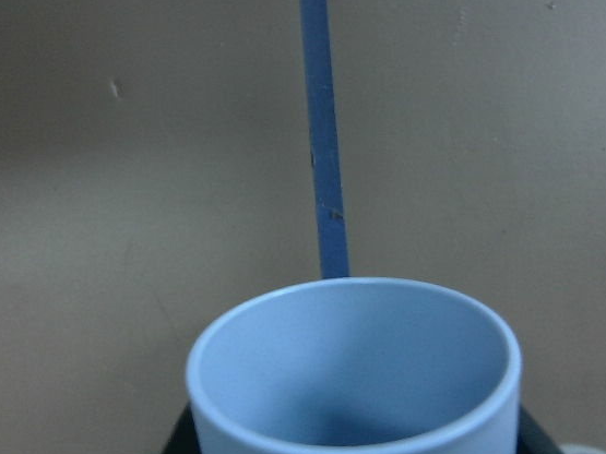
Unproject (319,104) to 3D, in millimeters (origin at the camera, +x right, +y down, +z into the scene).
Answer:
(6, -45, 184)

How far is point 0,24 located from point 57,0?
0.021m

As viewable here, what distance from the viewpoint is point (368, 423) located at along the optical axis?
0.164m

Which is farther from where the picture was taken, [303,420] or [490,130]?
[490,130]

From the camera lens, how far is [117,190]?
0.178 metres

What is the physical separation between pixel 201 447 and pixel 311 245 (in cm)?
7.8

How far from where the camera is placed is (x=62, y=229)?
0.175 m

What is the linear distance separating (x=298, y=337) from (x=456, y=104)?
10.3cm

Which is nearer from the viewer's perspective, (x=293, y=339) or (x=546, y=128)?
(x=293, y=339)

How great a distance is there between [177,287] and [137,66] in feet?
0.262

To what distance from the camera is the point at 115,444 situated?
0.565 ft

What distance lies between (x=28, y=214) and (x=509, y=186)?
0.563 feet

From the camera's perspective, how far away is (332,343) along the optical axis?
0.164 meters

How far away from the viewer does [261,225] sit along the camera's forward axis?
18.0cm

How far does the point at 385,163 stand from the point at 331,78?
37 millimetres

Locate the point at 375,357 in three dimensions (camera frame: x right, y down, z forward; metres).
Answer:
(0.024, 0.043, 0.165)

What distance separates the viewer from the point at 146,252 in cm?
17.7

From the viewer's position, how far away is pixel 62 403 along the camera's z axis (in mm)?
172

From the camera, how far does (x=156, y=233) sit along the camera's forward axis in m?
0.178

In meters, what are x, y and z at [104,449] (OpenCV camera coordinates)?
(-0.067, 0.075, 0.172)
